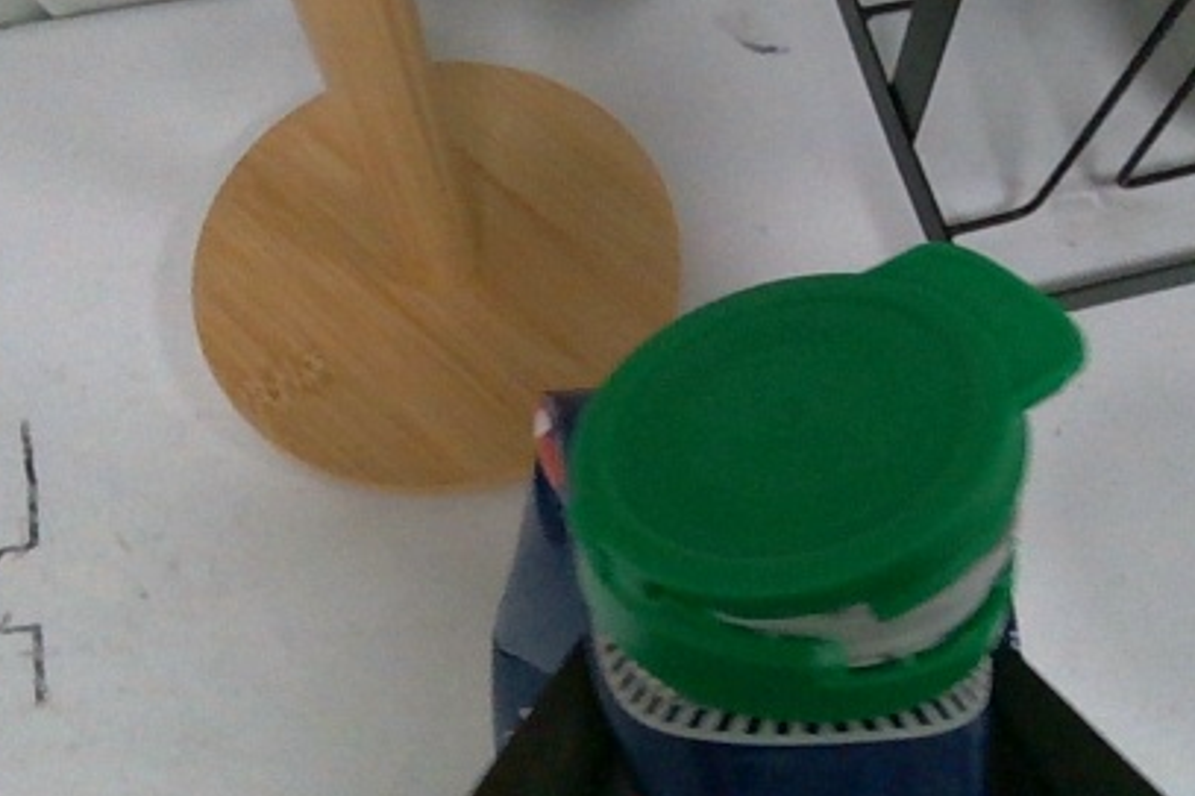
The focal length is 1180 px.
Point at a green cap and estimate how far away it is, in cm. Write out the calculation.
Pixel: (808, 450)
Opposite edges: (739, 708), (862, 275)
Span in pixels = sqrt((862 - 739)**2 + (708 - 275)**2) = 450 px
Real span ~ 2.9 cm
Depth = focal length * real span / span in pixels = 1180 * 2.9 / 450 = 7.6 cm
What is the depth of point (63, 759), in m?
0.264
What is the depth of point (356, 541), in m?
0.286
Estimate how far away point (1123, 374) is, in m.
0.310
